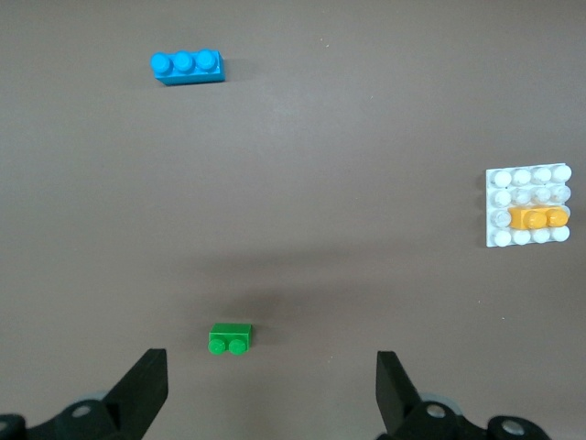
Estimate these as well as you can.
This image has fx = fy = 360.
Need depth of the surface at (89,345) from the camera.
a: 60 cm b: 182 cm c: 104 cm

a

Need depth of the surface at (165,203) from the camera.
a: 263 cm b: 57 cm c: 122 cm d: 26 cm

b

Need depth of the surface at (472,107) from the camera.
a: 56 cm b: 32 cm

a

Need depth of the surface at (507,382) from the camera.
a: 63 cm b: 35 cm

a

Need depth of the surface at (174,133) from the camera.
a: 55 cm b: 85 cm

a

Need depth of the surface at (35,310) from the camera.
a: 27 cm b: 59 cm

b

